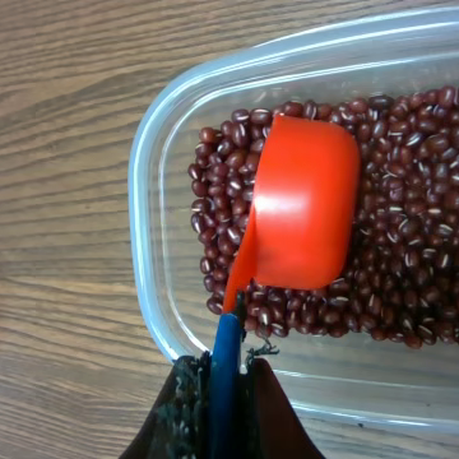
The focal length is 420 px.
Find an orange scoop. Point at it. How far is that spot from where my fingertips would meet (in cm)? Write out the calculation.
Where the fingertips would meet: pixel (235, 379), depth ~ 9.5 cm
Orange scoop: pixel (292, 253), depth ~ 14.0 cm
Forward = object depth - fingertip depth = 14.0 - 9.5 = 4.5 cm
Right of the fingertips ~ 1.9 cm
Down from the fingertips ~ -2.6 cm
Distance = sqrt(forward**2 + right**2 + down**2) = sqrt(4.5**2 + 1.9**2 + (-2.6)**2) = 5.5 cm
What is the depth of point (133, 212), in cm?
14.6
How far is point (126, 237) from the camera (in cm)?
23.7
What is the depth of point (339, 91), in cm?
14.4
